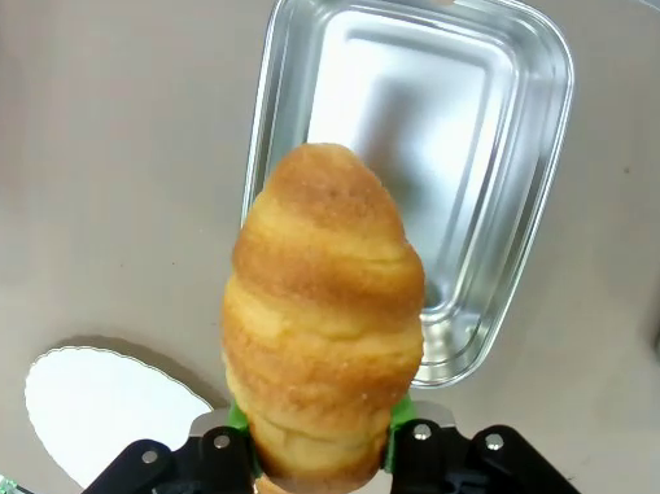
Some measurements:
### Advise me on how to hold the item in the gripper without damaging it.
Use a light, even grip, since it looks soft and could be crushed easily.

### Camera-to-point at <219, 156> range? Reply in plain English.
The picture puts the point at <219, 156> at a depth of 0.253 m.

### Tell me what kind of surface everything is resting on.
The things are on a plain, smooth greyish-beige surface.

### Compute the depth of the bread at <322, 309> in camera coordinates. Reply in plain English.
The bread at <322, 309> appears at a camera distance of 0.096 m.

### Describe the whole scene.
A gripper with black and green parts is holding a golden-brown bread roll. Behind it is an empty, shiny metal tray with rounded corners. A white object with a scalloped edge is at the lower left.

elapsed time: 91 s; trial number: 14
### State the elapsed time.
The elapsed time is 91 s.

